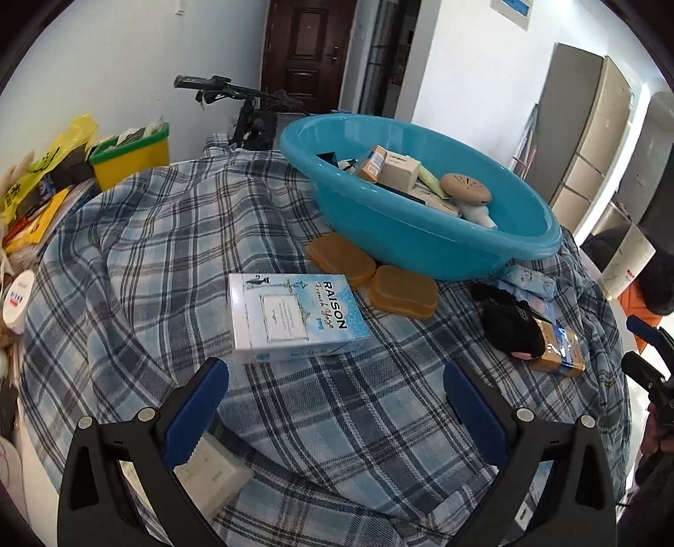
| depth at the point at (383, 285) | 21.5 centimeters |
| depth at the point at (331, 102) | 325.5 centimeters |
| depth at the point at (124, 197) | 23.6 centimeters |
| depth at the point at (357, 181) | 16.3 centimeters |
